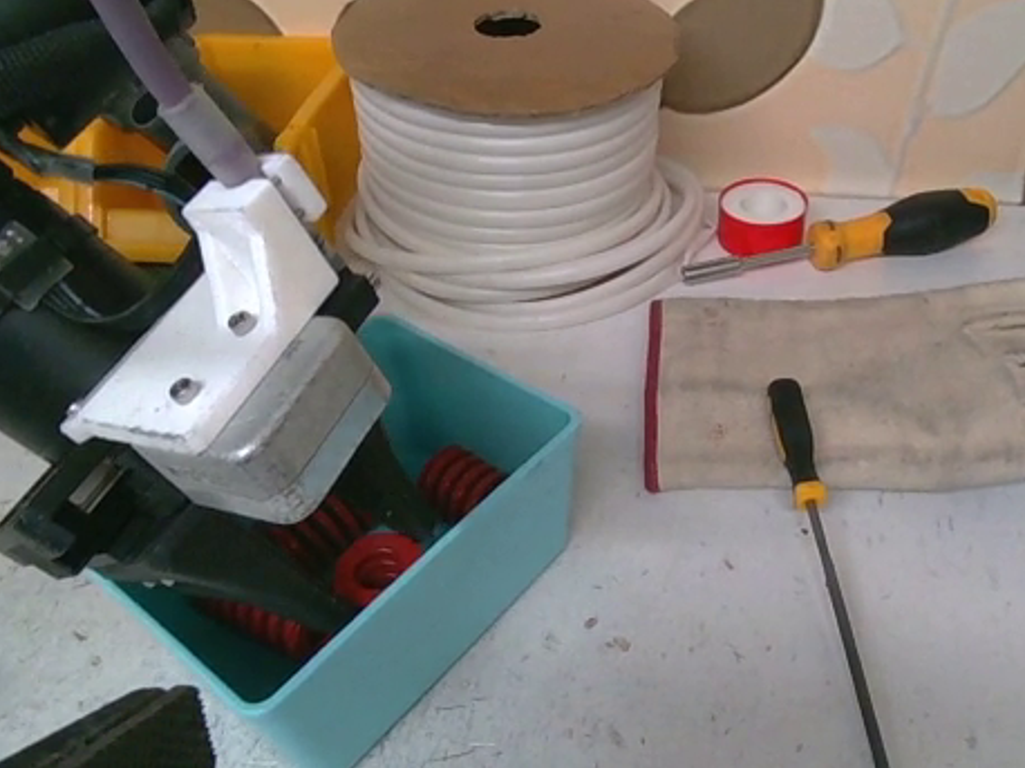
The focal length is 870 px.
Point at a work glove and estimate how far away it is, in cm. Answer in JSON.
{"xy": [990, 384], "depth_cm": 38.0}
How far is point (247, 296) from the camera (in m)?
0.198
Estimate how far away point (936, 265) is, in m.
0.486
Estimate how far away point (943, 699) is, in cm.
30.3
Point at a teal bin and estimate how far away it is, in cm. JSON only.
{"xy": [323, 713], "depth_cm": 25.5}
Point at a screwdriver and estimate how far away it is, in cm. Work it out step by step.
Location: (925, 222)
Endpoints: (684, 271), (994, 209)
Size in pixels = √((994 - 684)² + (271 - 209)²) = 316 px
Actual size ≈ 17.6 cm
Depth = focal length × actual size / size in pixels = 870 × 17.6 / 316 = 48.5 cm
